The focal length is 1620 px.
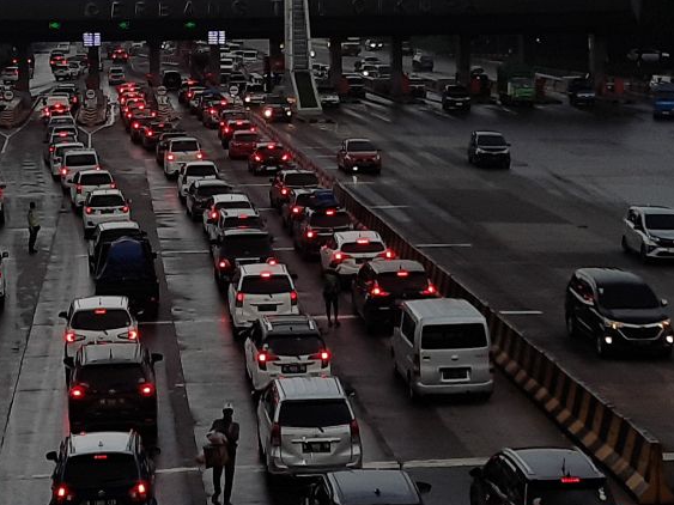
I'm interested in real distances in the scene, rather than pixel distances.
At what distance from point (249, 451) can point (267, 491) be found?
237 cm

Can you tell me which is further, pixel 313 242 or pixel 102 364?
pixel 313 242

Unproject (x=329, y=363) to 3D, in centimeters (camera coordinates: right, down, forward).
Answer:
(-13, 195, 2883)

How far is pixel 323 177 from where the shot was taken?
6251cm

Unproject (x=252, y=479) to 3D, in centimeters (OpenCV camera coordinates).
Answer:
(-129, 342, 2466)

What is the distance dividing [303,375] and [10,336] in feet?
35.3

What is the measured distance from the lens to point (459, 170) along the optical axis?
6945 centimetres

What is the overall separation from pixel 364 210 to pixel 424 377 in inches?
876

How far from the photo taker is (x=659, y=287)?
4227 centimetres

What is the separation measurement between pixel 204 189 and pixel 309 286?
1332cm

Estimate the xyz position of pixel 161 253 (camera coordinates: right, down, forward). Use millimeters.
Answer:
(-5197, 27, 47855)

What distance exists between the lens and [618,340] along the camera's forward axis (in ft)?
110

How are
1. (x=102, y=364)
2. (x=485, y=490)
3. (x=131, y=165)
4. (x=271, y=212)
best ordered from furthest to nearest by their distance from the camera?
(x=131, y=165) → (x=271, y=212) → (x=102, y=364) → (x=485, y=490)

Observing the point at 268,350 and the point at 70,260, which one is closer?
the point at 268,350

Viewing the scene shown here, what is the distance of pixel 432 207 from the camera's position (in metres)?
57.2

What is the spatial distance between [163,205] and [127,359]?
32302 mm

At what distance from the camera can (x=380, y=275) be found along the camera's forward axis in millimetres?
36049

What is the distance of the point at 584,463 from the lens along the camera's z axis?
2004 cm

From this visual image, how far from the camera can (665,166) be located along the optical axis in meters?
70.6

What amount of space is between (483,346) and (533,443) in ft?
9.63

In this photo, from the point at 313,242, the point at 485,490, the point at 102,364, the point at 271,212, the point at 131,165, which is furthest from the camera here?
the point at 131,165

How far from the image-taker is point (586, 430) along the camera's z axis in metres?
26.9

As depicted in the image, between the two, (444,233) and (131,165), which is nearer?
(444,233)
